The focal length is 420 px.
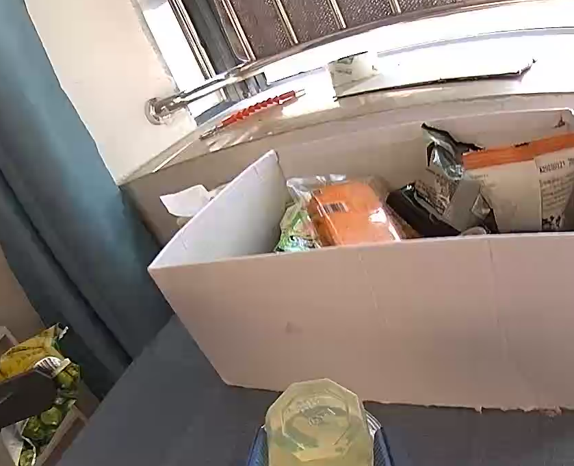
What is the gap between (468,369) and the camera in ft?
0.658

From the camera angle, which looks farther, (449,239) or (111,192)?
(111,192)

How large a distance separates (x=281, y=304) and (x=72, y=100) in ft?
2.288

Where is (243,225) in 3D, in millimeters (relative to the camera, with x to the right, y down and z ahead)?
(-39, -7, 376)

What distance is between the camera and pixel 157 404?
13.33 inches

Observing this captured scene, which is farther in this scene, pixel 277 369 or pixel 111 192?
pixel 111 192

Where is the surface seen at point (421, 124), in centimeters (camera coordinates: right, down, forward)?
(11.3, -9.8, 34.4)

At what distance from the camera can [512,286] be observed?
0.163m

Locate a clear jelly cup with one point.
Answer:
(318, 460)

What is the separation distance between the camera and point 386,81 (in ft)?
1.939

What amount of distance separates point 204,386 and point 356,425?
0.259 m

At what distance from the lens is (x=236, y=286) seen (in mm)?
245

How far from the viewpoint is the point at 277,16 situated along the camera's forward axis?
90.0 centimetres

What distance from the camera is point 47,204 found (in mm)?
629

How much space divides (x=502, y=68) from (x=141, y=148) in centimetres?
69.0

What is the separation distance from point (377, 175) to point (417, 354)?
0.208 metres

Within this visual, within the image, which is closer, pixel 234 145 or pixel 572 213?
pixel 572 213

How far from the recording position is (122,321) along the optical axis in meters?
0.732
